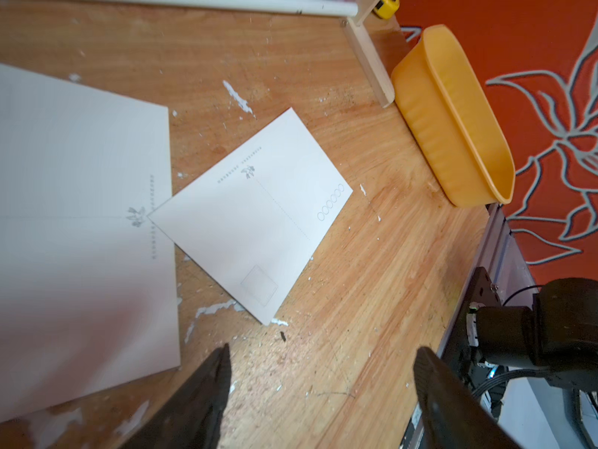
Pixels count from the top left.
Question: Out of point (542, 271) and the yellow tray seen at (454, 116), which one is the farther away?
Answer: It would be point (542, 271).

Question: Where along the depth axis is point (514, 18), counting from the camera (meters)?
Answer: It's about 0.365m away.

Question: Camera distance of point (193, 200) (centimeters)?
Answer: It's about 16.4cm away.

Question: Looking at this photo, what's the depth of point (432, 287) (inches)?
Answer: Close to 11.1in.

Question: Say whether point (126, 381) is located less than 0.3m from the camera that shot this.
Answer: yes

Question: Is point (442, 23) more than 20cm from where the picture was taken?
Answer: yes

